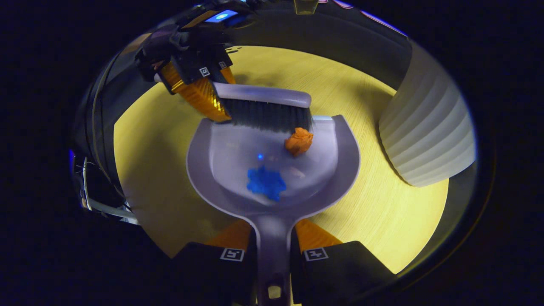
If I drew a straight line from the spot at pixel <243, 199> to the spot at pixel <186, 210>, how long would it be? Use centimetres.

My estimate is 10.3cm.

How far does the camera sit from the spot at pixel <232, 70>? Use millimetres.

I'd estimate 308mm.

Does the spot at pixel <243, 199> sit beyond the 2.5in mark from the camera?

yes

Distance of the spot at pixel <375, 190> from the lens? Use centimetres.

It's about 14.9cm away.

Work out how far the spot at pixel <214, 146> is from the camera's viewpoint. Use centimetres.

It's roughly 17.5cm from the lens.

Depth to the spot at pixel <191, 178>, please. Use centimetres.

Looks like 12.2cm.

